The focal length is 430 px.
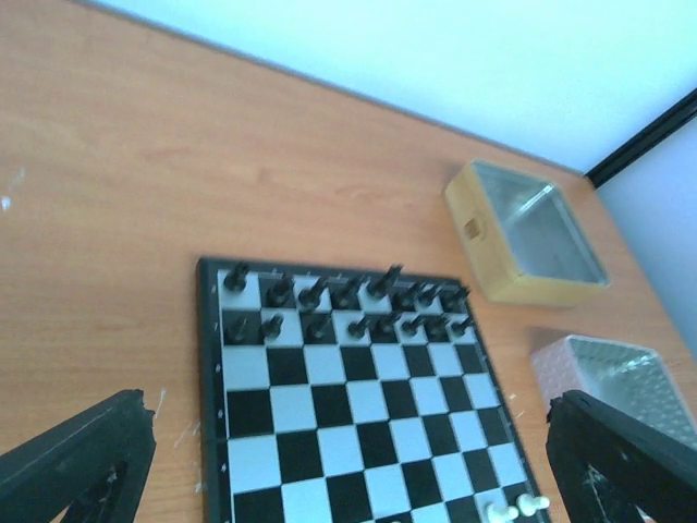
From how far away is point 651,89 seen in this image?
732mm

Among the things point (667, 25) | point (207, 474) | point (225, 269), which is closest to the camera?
point (207, 474)

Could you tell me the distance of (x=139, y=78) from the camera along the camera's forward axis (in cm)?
43.9

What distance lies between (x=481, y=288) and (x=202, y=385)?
0.342 m

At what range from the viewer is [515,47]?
0.621 m

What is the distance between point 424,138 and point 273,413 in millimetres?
480

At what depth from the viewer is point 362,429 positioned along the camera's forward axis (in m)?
0.323

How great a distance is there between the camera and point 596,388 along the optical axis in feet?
1.641

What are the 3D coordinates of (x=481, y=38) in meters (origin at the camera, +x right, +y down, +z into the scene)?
(0.196, -0.320, 0.603)

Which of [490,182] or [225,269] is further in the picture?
[490,182]

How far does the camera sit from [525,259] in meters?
0.584

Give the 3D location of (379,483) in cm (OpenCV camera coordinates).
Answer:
(2.5, 15.9, 30.6)

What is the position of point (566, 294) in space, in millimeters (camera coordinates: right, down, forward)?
(276, 40, 527)

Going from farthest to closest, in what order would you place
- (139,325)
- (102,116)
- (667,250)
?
1. (667,250)
2. (102,116)
3. (139,325)

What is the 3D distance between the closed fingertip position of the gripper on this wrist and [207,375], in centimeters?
22.5

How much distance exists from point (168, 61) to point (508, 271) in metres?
0.447

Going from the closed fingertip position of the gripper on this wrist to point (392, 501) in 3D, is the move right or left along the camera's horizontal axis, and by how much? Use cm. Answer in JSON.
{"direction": "right", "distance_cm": 3.3}

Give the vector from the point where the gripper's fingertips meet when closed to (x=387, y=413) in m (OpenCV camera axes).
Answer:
(0.032, 0.086, 0.245)

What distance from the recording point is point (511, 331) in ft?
1.610

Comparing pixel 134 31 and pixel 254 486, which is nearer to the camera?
pixel 254 486

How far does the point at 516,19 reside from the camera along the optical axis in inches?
23.03

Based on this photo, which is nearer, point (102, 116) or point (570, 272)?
point (102, 116)

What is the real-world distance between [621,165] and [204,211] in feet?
2.763

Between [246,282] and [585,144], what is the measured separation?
0.773 metres

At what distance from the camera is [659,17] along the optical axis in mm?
616

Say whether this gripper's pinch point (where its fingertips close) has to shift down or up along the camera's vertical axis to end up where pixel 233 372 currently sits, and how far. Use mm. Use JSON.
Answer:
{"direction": "down", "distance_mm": 43}

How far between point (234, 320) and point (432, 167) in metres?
0.397
